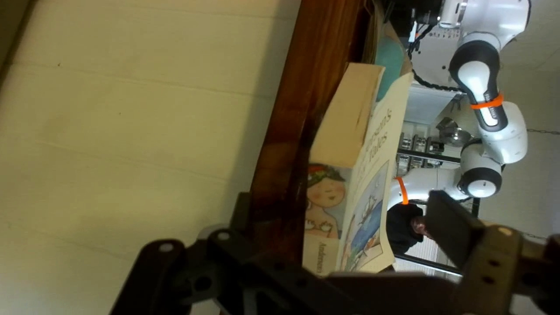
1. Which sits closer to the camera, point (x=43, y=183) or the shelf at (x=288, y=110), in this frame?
the shelf at (x=288, y=110)
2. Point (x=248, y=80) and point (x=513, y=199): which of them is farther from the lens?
point (x=513, y=199)
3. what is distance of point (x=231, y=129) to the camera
roughly 309 millimeters
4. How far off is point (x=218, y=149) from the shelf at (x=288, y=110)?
roughly 108 millimeters
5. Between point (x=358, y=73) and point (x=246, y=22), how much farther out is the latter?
roughly 100 millimeters
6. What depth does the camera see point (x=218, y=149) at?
roughly 306 millimeters
